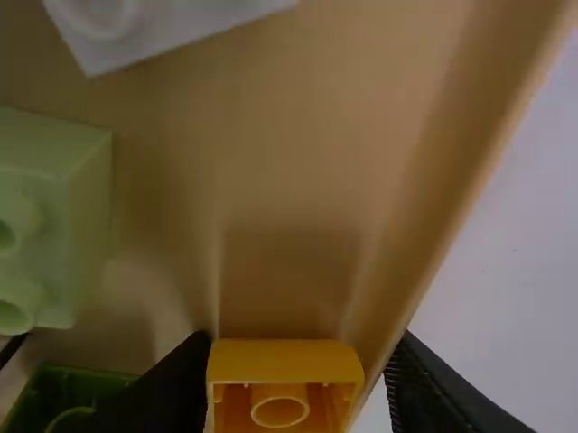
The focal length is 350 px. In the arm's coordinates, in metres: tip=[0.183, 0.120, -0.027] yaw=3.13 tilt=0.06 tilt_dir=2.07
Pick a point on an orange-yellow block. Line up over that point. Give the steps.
Orange-yellow block: pixel (284, 361)
Going straight down, the gripper lands at: (298, 347)
Error right in the image ≈ -0.003 m
Error up in the image ≈ 0.016 m, after correcting for the viewing angle (in raw pixels, the point is below the landing spot)
Image right, in the arm's axes = (cos(yaw), sin(yaw)) = (cos(3.13), sin(3.13)) = (-1.000, 0.012)
Image up, in the arm's axes = (-sin(yaw), cos(yaw)) = (-0.012, -1.000)
Move = error right × image right + error up × image up = -0.003 × (-1.000, 0.012) + 0.016 × (-0.012, -1.000) = (0.003, -0.016) m
New position = tip + move = (0.183, 0.120) + (0.003, -0.016) = (0.186, 0.104) m
Distance to move = √(0.003² + (-0.016)²) = 0.016 m
Already lined up (within 0.02 m)? 0.016 < 0.02, so yes
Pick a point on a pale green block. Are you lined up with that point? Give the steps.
Pale green block: pixel (64, 216)
Going straight down, the gripper lands at: (298, 347)
Error right in the image ≈ -0.033 m
Error up in the image ≈ 0.054 m
Image right, in the arm's axes = (cos(yaw), sin(yaw)) = (cos(3.13), sin(3.13)) = (-1.000, 0.012)
Image up, in the arm's axes = (-sin(yaw), cos(yaw)) = (-0.012, -1.000)
Move = error right × image right + error up × image up = -0.033 × (-1.000, 0.012) + 0.054 × (-0.012, -1.000) = (0.032, -0.054) m
New position = tip + move = (0.183, 0.120) + (0.032, -0.054) = (0.215, 0.066) m
Distance to move = √(0.032² + (-0.054)²) = 0.063 m
Lined up (within 0.02 m)? 0.063 ≥ 0.02, so no
